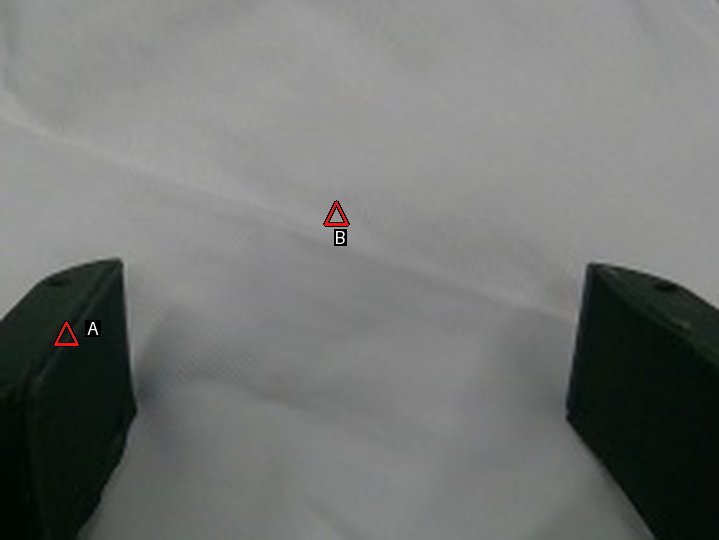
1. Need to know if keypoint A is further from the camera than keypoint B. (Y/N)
N
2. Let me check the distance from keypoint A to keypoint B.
Estimated: 2.3 in.
